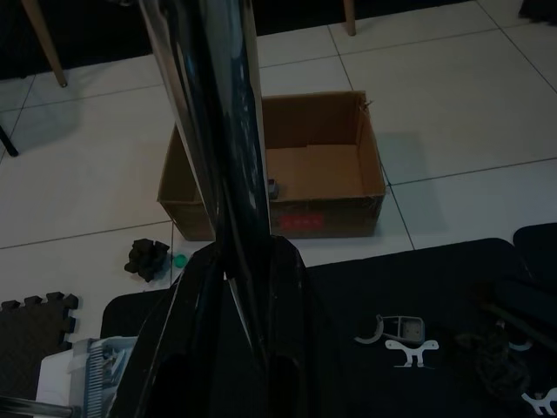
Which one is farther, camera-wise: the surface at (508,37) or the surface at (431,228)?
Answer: surface at (508,37)
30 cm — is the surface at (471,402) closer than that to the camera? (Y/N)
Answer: N
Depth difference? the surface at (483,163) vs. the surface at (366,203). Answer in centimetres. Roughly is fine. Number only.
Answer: 23
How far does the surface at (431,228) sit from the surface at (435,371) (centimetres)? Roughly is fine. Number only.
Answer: 33
